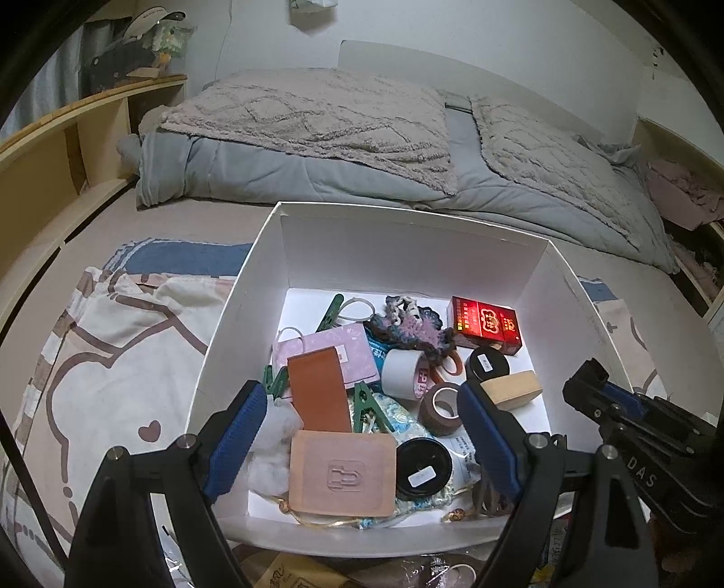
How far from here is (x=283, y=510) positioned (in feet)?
0.555

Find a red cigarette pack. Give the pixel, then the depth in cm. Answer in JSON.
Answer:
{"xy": [487, 324], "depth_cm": 29.2}

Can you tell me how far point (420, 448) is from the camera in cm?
18.8

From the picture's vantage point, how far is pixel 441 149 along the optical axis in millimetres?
532

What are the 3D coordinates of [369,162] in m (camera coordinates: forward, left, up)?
(0.519, -0.020, 0.305)

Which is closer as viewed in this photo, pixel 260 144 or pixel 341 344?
pixel 341 344

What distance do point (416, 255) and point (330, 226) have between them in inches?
3.77

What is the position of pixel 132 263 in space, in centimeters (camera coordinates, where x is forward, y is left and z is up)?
(31.8, 34.9, 7.2)

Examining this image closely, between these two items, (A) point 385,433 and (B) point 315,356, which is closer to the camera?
(A) point 385,433

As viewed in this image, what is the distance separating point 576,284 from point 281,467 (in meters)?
0.316

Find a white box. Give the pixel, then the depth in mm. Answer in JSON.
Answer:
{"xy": [235, 326], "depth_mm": 175}

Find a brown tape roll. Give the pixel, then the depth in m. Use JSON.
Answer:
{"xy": [444, 407], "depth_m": 0.215}

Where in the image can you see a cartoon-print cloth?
(104, 344)

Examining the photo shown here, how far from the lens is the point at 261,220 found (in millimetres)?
482

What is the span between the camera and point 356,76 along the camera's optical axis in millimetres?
588

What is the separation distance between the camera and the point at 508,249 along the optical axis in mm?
278

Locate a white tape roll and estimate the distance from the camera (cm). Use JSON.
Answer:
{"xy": [405, 373], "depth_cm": 21.8}

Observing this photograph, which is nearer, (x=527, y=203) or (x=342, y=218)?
(x=342, y=218)

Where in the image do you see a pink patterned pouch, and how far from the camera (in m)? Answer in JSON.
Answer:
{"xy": [344, 351], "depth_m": 0.255}

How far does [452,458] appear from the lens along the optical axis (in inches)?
7.80

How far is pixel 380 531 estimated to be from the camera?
0.504ft

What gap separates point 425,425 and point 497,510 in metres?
0.098

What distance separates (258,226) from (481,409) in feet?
1.572
